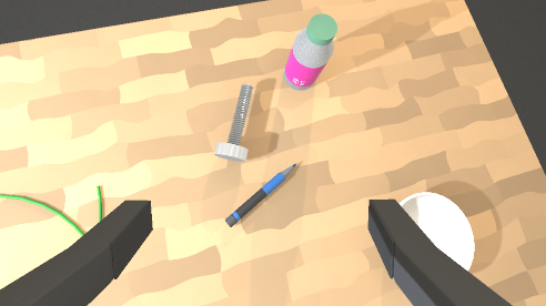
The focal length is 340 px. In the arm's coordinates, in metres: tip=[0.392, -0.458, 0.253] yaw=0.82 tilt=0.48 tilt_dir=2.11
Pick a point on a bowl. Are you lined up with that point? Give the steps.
Bowl: at (442, 225)
Going straight down, the gripper lands at: (243, 208)
Gap right in the image ~ 0.251 m
Gap up in the image ~ -0.023 m
Image right, in the arm's axes = (cos(yaw), sin(yaw)) = (cos(0.82), sin(0.82)) = (0.682, 0.731)
Image up, in the arm's axes = (-sin(yaw), cos(yaw)) = (-0.731, 0.682)
Move = gap right * image right + gap up * image up = 0.251 * (0.682, 0.731) + (-0.023) * (-0.731, 0.682) = (0.188, 0.168) m
Target = tip + move = (0.392, -0.458) + (0.188, 0.168) = (0.580, -0.290) m
Distance to move = sqrt(0.188**2 + 0.168**2) = 0.252 m
Lined up (within 0.02 m)? 0.252 >= 0.02, so no
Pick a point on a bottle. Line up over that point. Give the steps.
Bottle: at (311, 52)
Going straight down, the gripper lands at: (243, 208)
Gap right in the image ~ 0.065 m
Gap up in the image ~ 0.160 m
Image right, in the arm's axes = (cos(yaw), sin(yaw)) = (cos(0.82), sin(0.82)) = (0.682, 0.731)
Image up, in the arm's axes = (-sin(yaw), cos(yaw)) = (-0.731, 0.682)
Move = gap right * image right + gap up * image up = 0.065 * (0.682, 0.731) + 0.160 * (-0.731, 0.682) = (-0.073, 0.157) m
Target = tip + move = (0.392, -0.458) + (-0.073, 0.157) = (0.319, -0.301) m
Distance to move = sqrt((-0.073)**2 + 0.157**2) = 0.173 m
Lined up to begin with (within 0.02 m)? 0.173 >= 0.02, so no
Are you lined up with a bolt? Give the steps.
Bolt: at (236, 129)
Going straight down, the gripper lands at: (243, 208)
Gap right in the image ~ -0.012 m
Gap up in the image ~ 0.092 m
Image right, in the arm's axes = (cos(yaw), sin(yaw)) = (cos(0.82), sin(0.82)) = (0.682, 0.731)
Image up, in the arm's axes = (-sin(yaw), cos(yaw)) = (-0.731, 0.682)
Move = gap right * image right + gap up * image up = -0.012 * (0.682, 0.731) + 0.092 * (-0.731, 0.682) = (-0.075, 0.054) m
Target = tip + move = (0.392, -0.458) + (-0.075, 0.054) = (0.317, -0.404) m
Distance to move = sqrt((-0.075)**2 + 0.054**2) = 0.092 m
Lined up (within 0.02 m)? 0.092 >= 0.02, so no
